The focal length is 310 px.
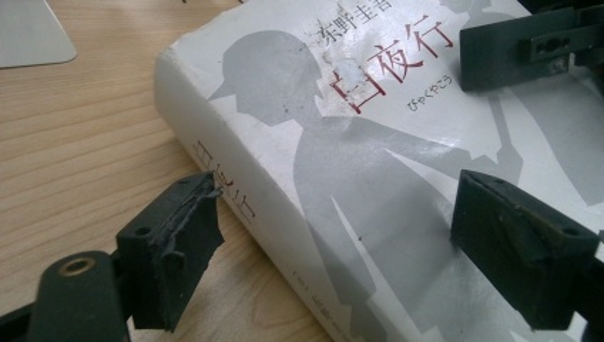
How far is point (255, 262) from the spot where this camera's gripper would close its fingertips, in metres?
0.047

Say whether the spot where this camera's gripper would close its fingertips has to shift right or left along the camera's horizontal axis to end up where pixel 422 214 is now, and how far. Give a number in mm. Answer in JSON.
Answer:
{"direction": "right", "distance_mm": 28}

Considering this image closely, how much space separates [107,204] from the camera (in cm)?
12.5

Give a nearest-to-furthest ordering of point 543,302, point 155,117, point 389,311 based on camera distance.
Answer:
point 543,302 → point 389,311 → point 155,117

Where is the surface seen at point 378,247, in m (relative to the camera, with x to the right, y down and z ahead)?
(0.023, 0.023, 0.091)

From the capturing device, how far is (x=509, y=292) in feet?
0.239

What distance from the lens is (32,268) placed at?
10.4 centimetres

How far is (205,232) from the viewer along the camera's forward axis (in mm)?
87

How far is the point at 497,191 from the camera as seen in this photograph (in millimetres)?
78

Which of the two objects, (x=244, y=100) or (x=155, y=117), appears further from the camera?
(x=155, y=117)

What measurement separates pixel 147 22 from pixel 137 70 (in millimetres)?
55

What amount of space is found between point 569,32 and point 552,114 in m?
0.044

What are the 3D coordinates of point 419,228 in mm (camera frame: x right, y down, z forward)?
(37, 18, 96)

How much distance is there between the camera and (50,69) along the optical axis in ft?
0.517

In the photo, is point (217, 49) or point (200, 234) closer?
point (200, 234)

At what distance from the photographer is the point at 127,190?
131 mm

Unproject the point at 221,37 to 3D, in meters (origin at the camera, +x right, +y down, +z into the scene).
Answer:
(-0.030, -0.050, 0.115)

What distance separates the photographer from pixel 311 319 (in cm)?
12.3

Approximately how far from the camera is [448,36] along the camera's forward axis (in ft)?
0.441

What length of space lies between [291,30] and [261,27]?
0.47 inches

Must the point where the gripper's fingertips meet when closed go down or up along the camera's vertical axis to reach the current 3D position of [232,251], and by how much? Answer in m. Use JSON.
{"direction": "down", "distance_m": 0.027}

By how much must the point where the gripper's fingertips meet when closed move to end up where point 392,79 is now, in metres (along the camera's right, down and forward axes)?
(0.026, -0.043, 0.009)

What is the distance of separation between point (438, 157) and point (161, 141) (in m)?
0.126

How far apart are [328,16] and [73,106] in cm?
12.8

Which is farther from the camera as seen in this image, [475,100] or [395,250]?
[475,100]

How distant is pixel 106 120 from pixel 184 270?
11.2cm

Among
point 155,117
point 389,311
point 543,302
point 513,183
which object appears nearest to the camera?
point 543,302
